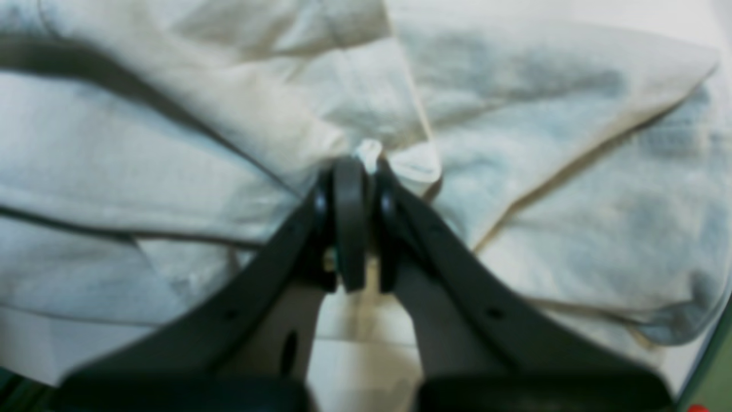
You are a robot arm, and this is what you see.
What is the distance between the camera and pixel (158,319)? [cm] Digits only.
12.8
distance camera pixel (667,242)
[cm] Digits only.
14.1
What's the camera depth reading for pixel (533,157)? [cm] Digits only.
12.2
what's the real distance pixel (533,157) to pixel (667,242)
[cm] Digits only.
8.2
Estimate how far from the lens pixel (537,254) is. [cm] Digits only.
14.0
Report the depth value at pixel (624,225). [cm] Digits only.
14.0
Let me know the depth of pixel (458,216). [cm] Digits only.
12.4
